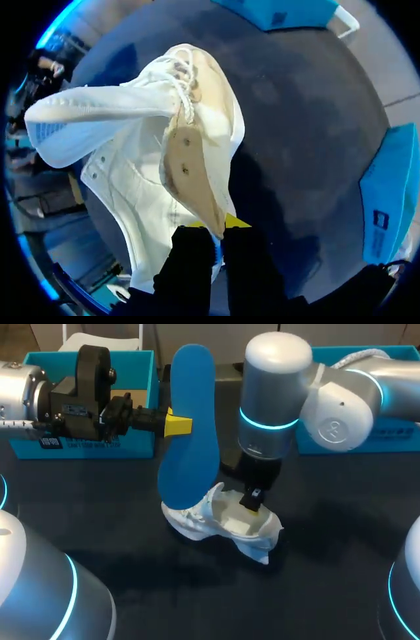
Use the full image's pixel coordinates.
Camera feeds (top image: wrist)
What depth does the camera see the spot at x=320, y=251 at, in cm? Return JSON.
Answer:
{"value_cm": 19.9}
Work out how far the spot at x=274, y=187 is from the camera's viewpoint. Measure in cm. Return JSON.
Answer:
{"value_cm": 20.8}
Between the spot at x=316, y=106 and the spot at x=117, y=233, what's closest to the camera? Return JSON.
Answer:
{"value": "spot at x=316, y=106"}
